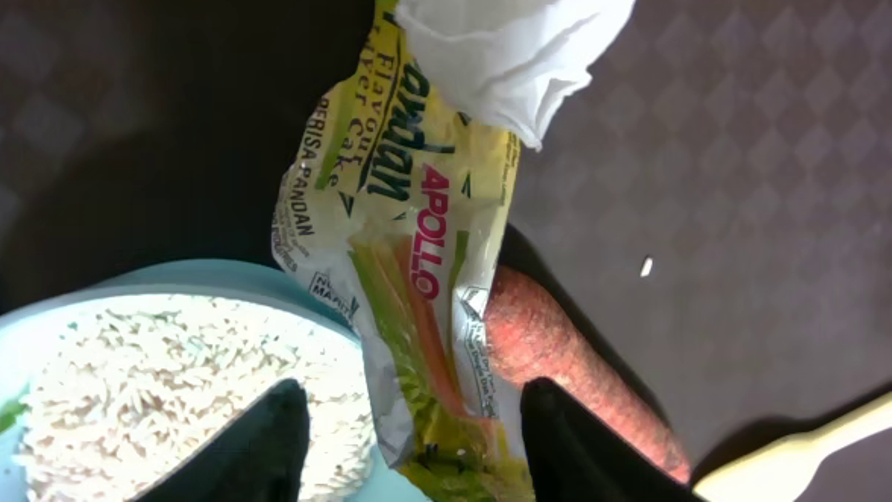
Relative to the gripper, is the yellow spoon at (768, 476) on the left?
No.
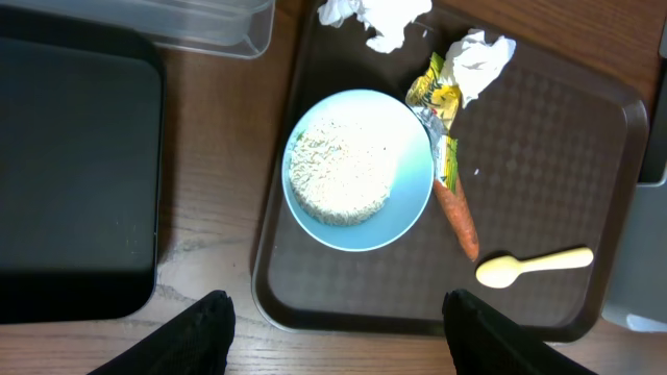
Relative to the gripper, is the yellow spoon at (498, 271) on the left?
No.
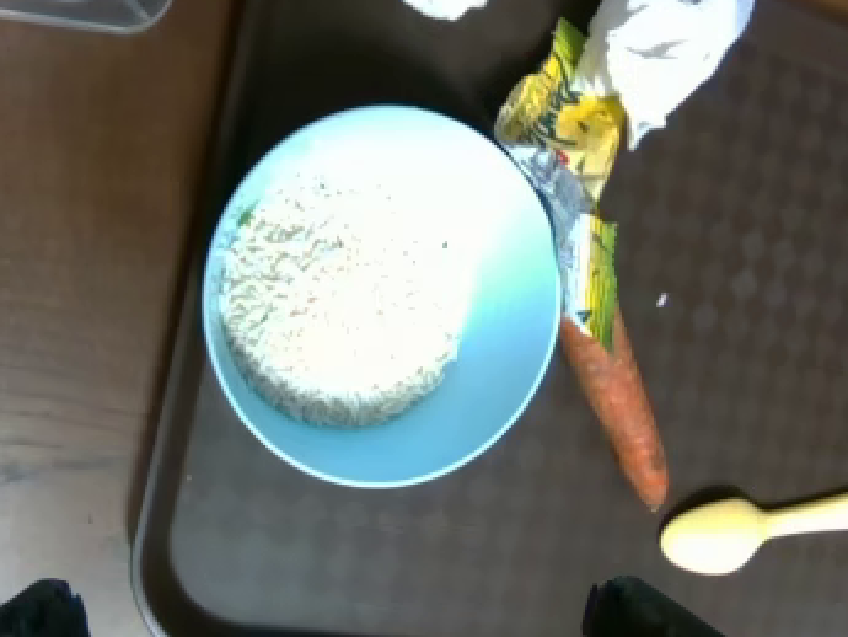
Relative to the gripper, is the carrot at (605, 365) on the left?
No.
